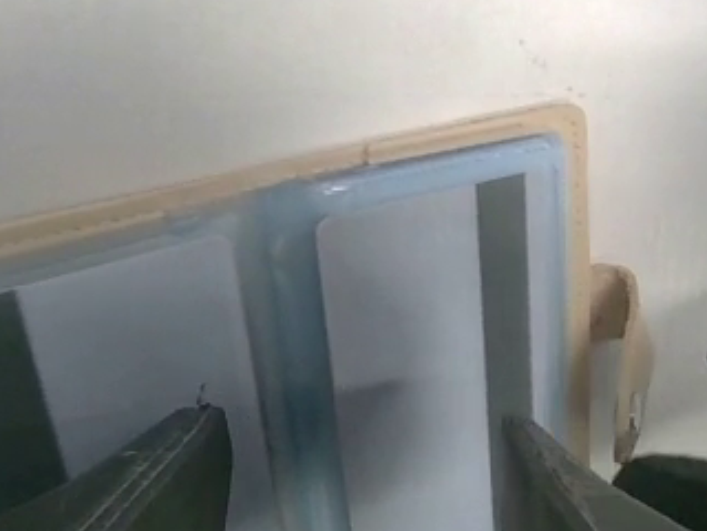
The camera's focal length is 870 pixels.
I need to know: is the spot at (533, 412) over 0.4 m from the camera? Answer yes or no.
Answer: No
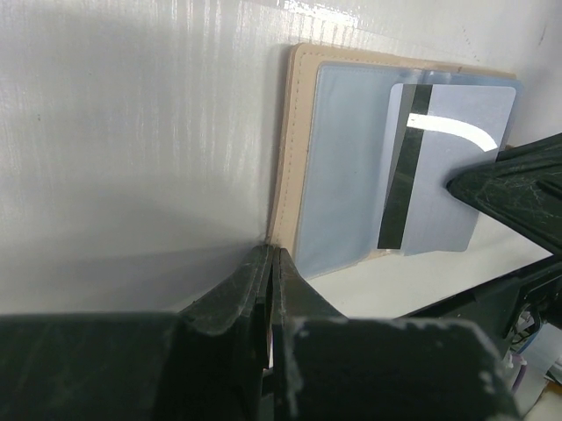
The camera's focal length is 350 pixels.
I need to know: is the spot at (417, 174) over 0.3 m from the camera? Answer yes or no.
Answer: No
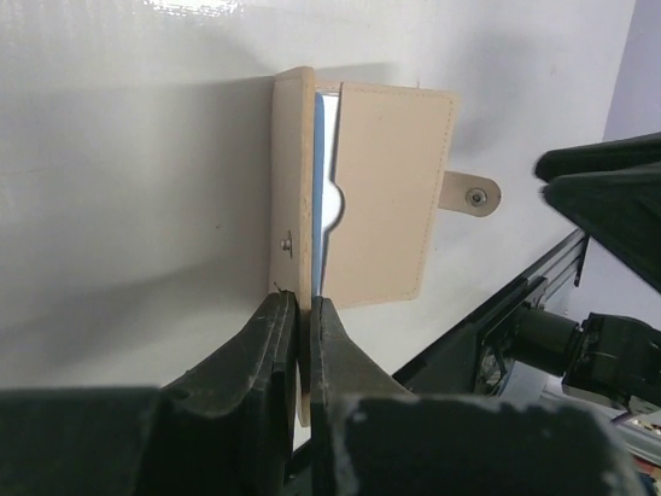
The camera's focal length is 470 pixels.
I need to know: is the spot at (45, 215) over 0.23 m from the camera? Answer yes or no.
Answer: No
